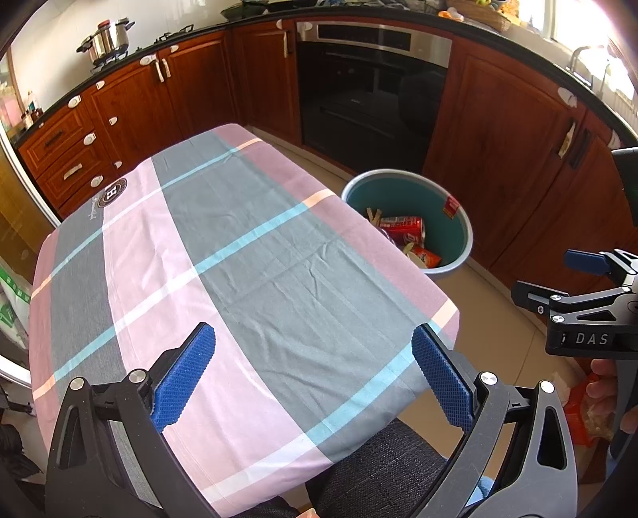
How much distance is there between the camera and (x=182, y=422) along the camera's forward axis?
16.3 cm

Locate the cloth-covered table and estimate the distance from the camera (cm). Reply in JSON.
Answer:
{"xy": [239, 259], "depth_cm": 26.3}

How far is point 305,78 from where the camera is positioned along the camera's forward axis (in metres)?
0.779

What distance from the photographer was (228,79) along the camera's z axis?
1018 mm

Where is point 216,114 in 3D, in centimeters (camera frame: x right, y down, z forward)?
(-53.6, -81.0, 113.2)

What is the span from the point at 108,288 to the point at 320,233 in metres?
0.292

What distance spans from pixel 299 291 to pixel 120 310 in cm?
22.2

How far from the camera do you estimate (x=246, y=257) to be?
0.869 feet

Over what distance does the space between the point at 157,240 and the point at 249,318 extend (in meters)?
0.182

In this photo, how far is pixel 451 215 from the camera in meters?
0.397

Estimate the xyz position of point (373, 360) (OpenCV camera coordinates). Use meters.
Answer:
(0.055, 0.089, 0.198)

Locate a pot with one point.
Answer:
(107, 38)

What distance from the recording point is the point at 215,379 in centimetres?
18.9

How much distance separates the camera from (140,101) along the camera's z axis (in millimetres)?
773

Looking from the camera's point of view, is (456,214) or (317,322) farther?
(456,214)

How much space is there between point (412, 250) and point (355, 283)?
0.904 ft

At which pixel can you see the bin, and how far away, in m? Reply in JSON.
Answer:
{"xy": [458, 227], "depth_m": 0.381}

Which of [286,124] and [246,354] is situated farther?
[286,124]

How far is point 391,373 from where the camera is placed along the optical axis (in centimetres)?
18.9

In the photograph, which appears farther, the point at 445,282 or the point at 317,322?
the point at 445,282
